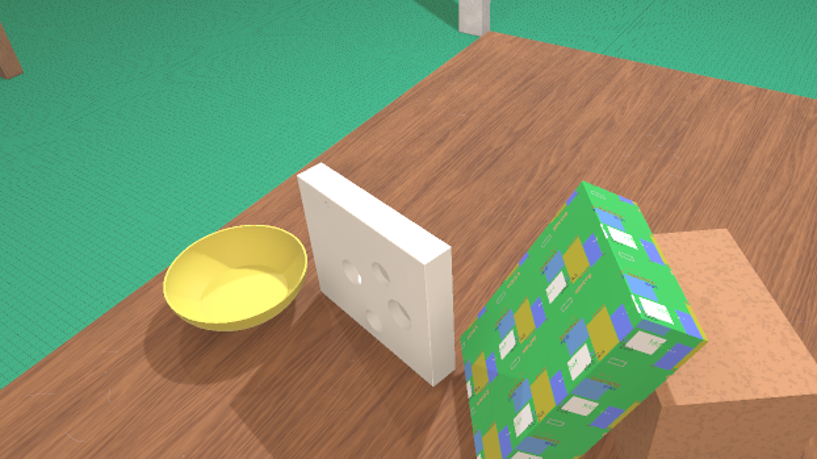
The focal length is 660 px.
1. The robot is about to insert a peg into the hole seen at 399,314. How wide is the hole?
2.4 centimeters.
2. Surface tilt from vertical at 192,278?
43°.
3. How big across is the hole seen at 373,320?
1.9 centimeters.
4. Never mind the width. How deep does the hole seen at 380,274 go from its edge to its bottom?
0.5 centimeters.
